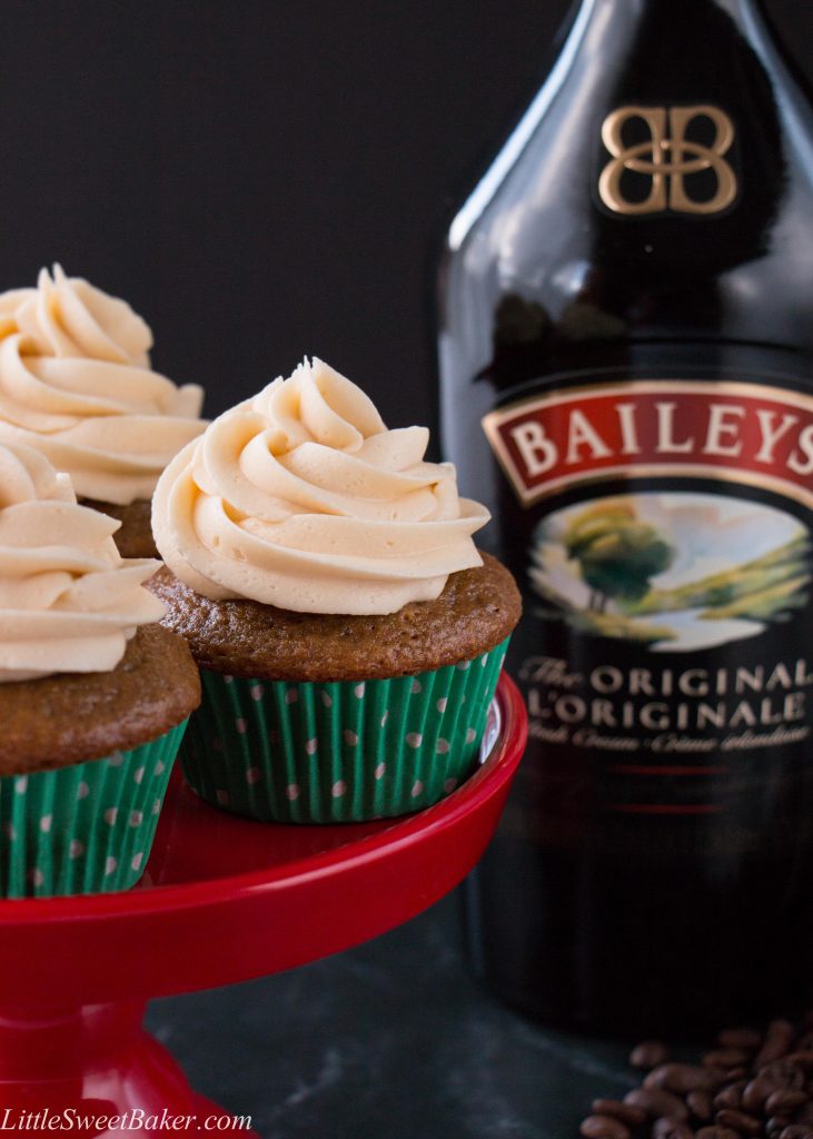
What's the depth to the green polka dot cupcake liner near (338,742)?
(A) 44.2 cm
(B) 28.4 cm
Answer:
(A)
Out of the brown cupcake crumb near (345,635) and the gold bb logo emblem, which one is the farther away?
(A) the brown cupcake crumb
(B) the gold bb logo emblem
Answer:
(B)
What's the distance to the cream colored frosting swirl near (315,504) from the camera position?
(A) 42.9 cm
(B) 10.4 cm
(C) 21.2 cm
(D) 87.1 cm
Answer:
(A)
